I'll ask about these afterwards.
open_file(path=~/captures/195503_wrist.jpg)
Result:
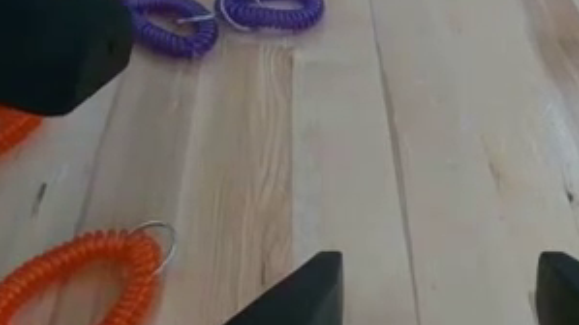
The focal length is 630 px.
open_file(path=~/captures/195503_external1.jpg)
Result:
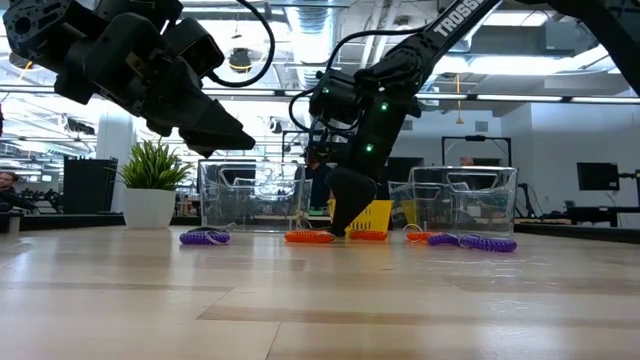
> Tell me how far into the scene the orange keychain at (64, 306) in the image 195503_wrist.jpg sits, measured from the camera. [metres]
roughly 0.22 m
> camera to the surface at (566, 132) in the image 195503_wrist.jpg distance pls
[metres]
roughly 0.30 m
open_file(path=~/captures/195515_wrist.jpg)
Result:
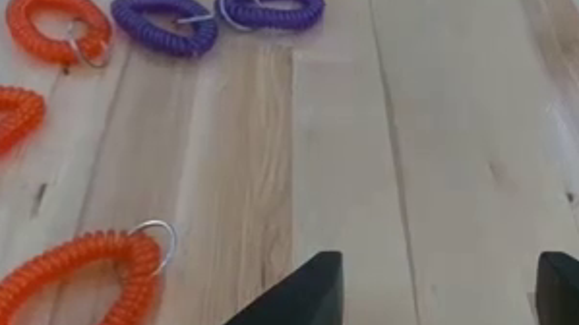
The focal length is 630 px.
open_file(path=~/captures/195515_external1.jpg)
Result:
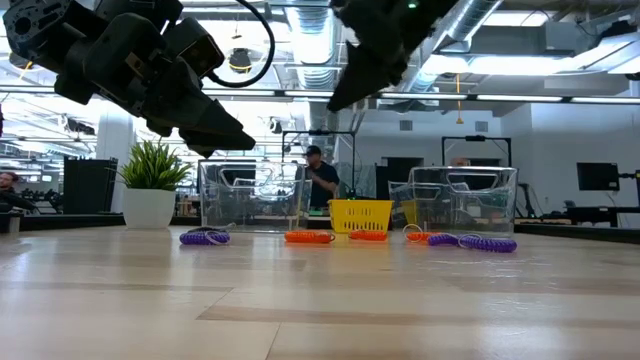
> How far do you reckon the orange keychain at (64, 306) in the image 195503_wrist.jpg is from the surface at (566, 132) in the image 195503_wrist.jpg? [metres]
roughly 0.24 m
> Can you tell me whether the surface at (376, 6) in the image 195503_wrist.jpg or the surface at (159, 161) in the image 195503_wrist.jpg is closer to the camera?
the surface at (159, 161) in the image 195503_wrist.jpg
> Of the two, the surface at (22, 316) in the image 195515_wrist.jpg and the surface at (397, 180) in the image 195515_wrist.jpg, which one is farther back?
the surface at (397, 180) in the image 195515_wrist.jpg
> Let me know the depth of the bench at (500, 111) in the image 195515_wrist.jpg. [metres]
roughly 0.31 m
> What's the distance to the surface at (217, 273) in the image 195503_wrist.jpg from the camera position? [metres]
roughly 0.24 m
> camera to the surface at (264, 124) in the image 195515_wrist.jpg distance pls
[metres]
roughly 0.29 m
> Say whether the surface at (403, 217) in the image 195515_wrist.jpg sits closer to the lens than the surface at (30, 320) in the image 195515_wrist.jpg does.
no
